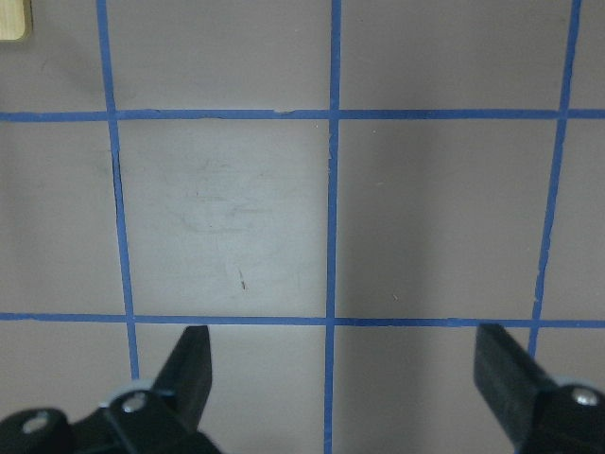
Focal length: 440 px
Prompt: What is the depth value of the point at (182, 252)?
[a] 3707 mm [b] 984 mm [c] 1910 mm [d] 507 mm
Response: d

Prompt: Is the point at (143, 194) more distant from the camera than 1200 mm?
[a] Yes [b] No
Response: b

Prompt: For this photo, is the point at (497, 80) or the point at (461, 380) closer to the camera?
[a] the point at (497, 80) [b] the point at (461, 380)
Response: a

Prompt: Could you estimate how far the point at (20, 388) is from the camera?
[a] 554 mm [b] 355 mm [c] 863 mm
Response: a

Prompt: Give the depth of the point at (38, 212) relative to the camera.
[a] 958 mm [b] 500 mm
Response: b

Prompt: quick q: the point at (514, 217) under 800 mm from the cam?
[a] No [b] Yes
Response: b

